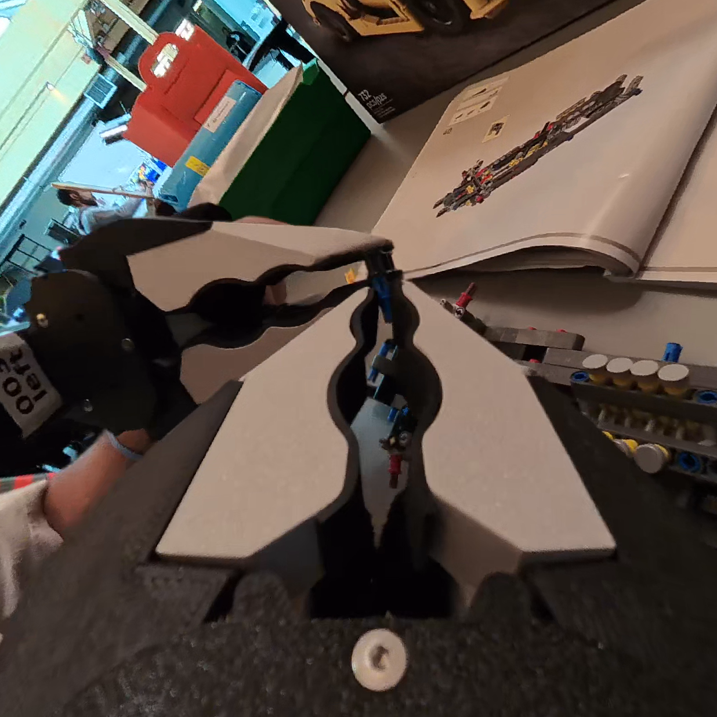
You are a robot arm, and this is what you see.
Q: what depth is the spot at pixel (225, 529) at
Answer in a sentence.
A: The distance from the camera to the spot at pixel (225, 529) comes out to 6.9 cm.
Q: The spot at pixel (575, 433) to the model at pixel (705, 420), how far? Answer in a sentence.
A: A string stretched from the spot at pixel (575, 433) to the model at pixel (705, 420) would measure 7.9 cm.
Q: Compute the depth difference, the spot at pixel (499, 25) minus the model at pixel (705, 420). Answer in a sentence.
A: Compared with the model at pixel (705, 420), the spot at pixel (499, 25) is farther from the lens by 24.0 cm.
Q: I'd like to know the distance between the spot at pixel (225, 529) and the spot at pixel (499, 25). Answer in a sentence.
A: As the crow flies, the spot at pixel (225, 529) to the spot at pixel (499, 25) is 44.7 cm.
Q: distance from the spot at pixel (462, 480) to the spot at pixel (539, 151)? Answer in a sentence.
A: The spot at pixel (462, 480) and the spot at pixel (539, 151) are 27.0 cm apart.
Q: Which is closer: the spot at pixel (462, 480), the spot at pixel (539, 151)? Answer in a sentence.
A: Comparing the spot at pixel (462, 480) with the spot at pixel (539, 151), the nearer to the camera is the spot at pixel (462, 480).
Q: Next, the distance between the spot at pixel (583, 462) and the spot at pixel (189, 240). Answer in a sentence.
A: The 3D distance between the spot at pixel (583, 462) and the spot at pixel (189, 240) comes to 15.0 cm.
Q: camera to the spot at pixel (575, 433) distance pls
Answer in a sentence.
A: Along the camera's viewing axis, the spot at pixel (575, 433) is 8.1 cm out.
